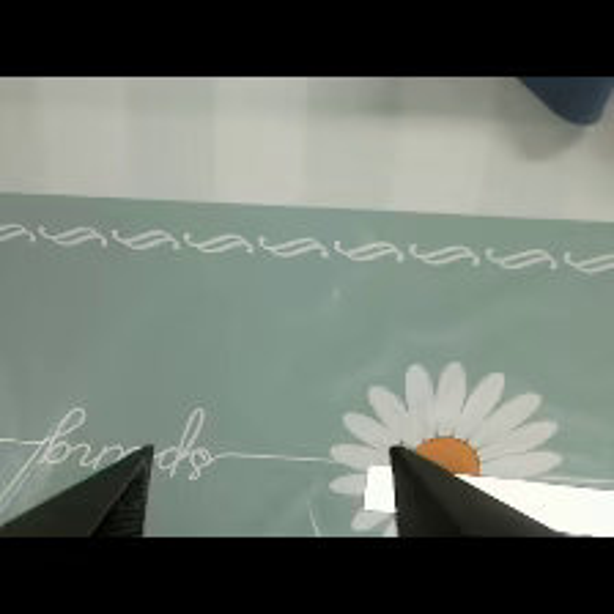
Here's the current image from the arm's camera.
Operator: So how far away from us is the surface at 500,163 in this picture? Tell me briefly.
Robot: The z-distance from the camera to the surface at 500,163 is 28.3 cm.
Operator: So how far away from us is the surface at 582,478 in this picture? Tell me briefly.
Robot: The z-distance from the camera to the surface at 582,478 is 33.9 cm.
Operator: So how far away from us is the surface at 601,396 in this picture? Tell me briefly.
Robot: The z-distance from the camera to the surface at 601,396 is 32.2 cm.
